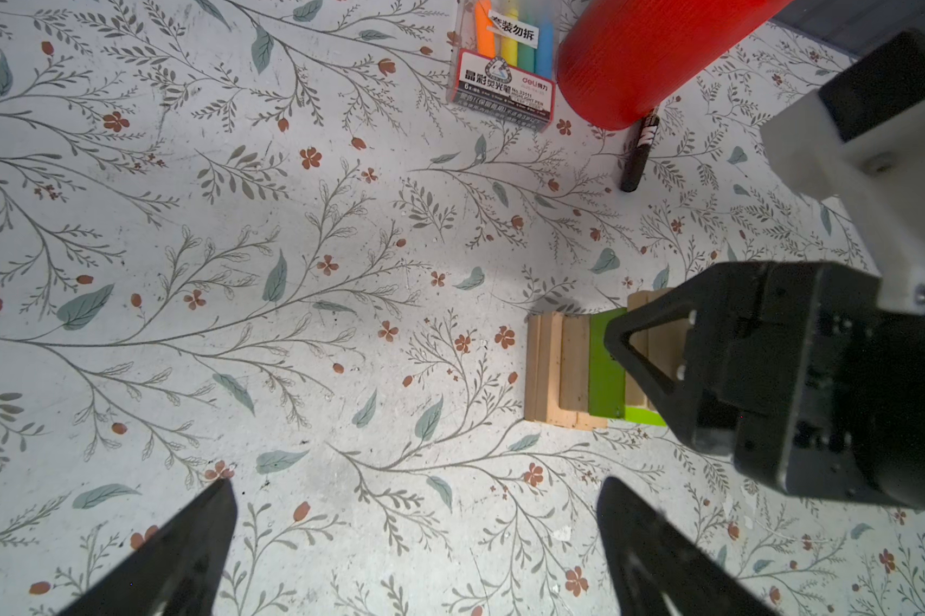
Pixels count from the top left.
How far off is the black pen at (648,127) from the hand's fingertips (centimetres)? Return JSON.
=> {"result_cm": 39.6}
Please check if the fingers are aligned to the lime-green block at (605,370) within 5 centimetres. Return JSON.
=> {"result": false}
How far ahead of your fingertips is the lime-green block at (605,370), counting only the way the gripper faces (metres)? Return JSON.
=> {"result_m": 0.114}
